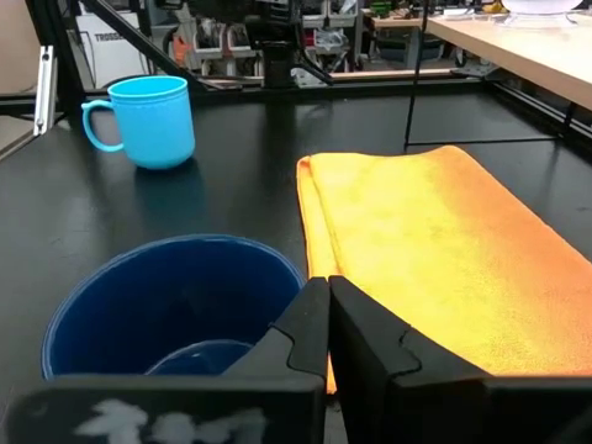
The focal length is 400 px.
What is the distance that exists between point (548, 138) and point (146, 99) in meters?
0.503

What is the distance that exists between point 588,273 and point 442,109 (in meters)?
0.406

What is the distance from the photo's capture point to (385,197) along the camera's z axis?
1.289 feet

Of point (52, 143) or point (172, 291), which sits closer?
point (172, 291)

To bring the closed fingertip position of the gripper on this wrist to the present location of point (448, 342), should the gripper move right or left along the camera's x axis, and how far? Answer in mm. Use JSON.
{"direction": "right", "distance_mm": 87}

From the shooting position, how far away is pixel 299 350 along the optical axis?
64 mm

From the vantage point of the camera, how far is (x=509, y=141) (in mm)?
519

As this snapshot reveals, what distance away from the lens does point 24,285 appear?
313 mm

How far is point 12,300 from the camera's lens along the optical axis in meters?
0.299

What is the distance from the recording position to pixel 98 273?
18.6 centimetres

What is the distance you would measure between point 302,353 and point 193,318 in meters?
0.191

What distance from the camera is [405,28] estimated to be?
2801 millimetres

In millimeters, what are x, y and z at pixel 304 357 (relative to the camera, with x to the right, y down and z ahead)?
(1, 21, 61)

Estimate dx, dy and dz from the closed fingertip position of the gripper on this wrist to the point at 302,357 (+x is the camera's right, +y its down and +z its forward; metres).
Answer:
(-0.007, 0.003, -0.048)

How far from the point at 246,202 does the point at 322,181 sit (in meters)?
0.083

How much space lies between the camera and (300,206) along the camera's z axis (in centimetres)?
39.9

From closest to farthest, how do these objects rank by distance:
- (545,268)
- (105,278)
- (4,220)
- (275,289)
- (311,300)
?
(311,300)
(105,278)
(275,289)
(545,268)
(4,220)

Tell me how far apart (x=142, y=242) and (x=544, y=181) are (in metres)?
0.418

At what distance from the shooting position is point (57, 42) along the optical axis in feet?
2.110

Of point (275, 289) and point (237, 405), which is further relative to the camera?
point (275, 289)

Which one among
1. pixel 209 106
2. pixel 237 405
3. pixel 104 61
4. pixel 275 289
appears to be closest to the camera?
pixel 237 405

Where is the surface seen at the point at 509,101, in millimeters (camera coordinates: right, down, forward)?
(349, -196, 648)

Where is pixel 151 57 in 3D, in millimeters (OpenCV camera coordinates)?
(-256, -290, 689)

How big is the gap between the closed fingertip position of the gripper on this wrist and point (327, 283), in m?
0.011

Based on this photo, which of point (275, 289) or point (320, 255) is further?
point (320, 255)

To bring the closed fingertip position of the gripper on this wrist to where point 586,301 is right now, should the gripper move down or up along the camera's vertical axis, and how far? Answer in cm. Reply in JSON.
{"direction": "down", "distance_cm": 3.6}

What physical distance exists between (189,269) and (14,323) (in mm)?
164
